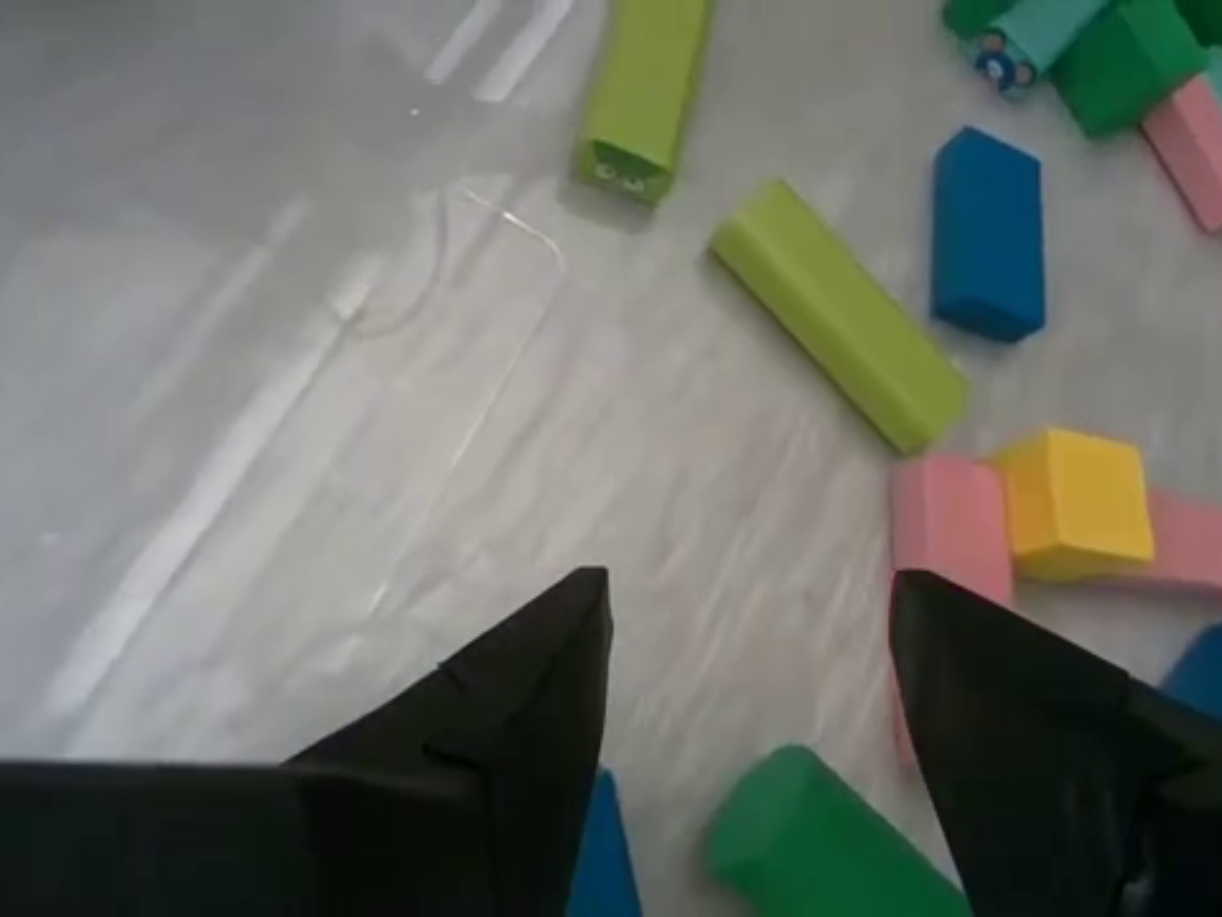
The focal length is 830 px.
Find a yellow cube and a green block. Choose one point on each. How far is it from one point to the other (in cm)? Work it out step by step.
Yellow cube: at (1070, 472), depth: about 19.3 cm
Green block: at (777, 243), depth: about 20.5 cm
Offset across the image: about 8.8 cm
Depth offset = 20.5 - 19.3 = 1.2 cm
Straight-line distance = sqrt(offset across the image^2 + depth offset^2) = sqrt(8.8^2 + 1.2^2) = 8.9 cm
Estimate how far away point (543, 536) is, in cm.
17.8
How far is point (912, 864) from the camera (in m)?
0.161
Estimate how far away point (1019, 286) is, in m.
0.231
